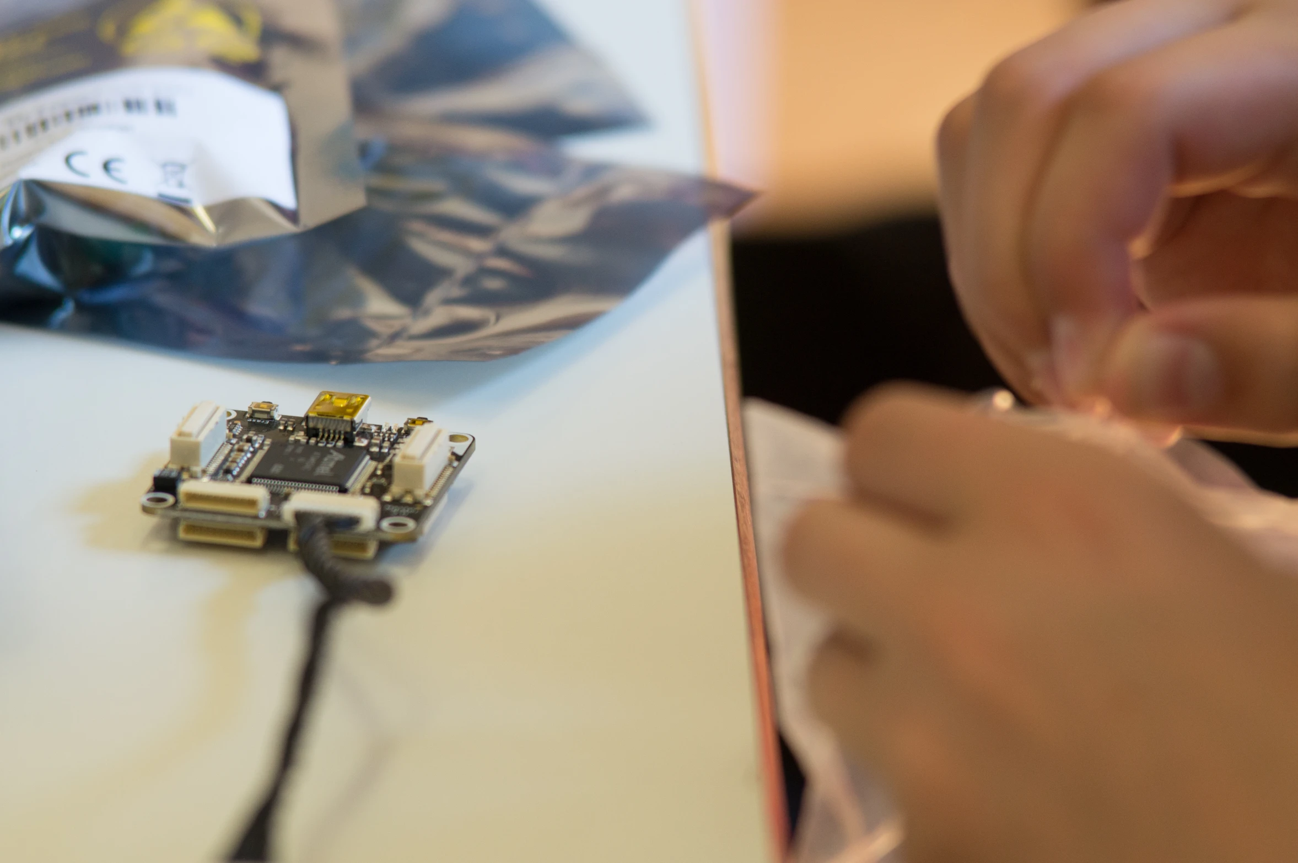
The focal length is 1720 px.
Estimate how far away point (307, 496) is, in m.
0.218
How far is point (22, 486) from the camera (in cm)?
23.4
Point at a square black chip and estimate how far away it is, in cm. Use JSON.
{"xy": [311, 466], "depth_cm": 22.7}
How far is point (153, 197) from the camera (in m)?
0.275
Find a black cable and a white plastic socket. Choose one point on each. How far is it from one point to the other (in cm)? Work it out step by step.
Black cable: at (323, 617), depth ~ 20.7 cm
White plastic socket: at (334, 508), depth ~ 21.6 cm
Offset in the image plane ~ 1.3 cm
Depth offset = 21.6 - 20.7 = 0.9 cm
Distance = sqrt(offset in the image plane**2 + depth offset**2) = sqrt(1.3**2 + 0.9**2) = 1.6 cm
